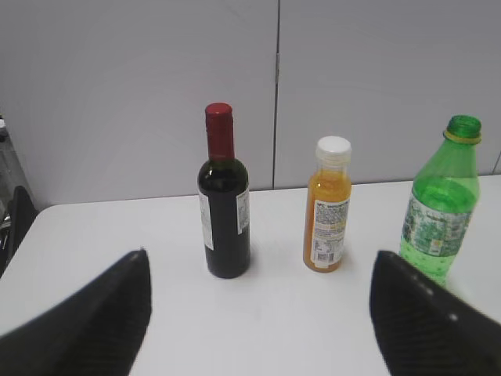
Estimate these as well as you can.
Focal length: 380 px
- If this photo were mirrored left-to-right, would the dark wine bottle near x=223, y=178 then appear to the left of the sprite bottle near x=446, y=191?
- No
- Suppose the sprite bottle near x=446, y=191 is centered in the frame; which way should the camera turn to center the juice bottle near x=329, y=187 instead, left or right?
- Left
